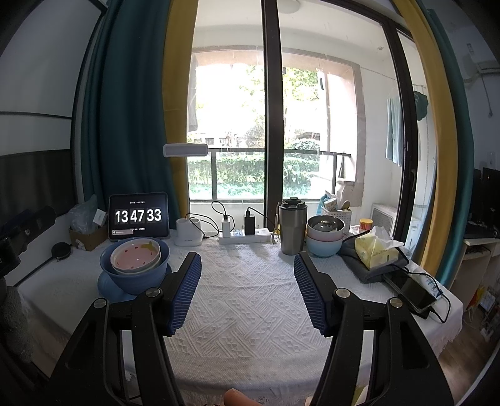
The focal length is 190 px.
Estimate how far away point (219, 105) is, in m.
1.769
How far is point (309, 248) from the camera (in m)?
0.560
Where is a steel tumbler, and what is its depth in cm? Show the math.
Location: (292, 226)
Edges: (292, 197), (292, 255)
Size in the image = 255 − 197 = 58 px
Real size ≈ 18.1 cm
Depth = focal length × real size ÷ size in the image = 190 × 18.1 ÷ 58 = 59.3 cm
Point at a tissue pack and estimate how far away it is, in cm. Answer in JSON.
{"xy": [377, 251], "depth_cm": 39.9}
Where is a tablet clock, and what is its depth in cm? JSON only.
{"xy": [138, 216], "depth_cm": 64.0}
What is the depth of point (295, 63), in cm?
182.6
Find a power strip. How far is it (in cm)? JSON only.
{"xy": [244, 237], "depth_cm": 66.8}
